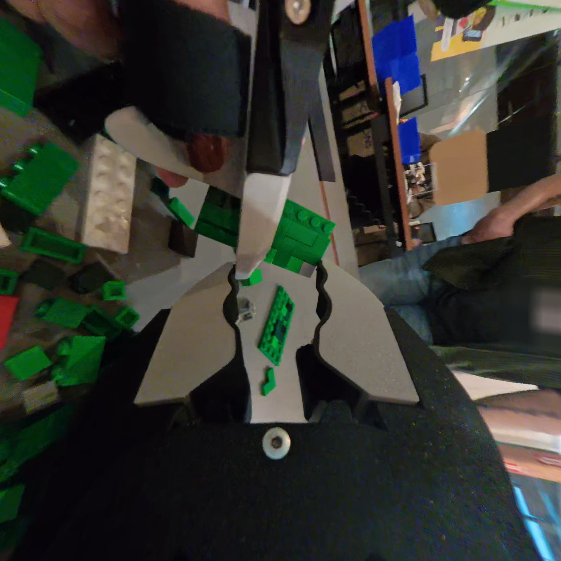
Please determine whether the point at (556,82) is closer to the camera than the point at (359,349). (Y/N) N
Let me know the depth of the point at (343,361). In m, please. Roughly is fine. 0.07 meters
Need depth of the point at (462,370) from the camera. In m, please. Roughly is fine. 0.68 meters
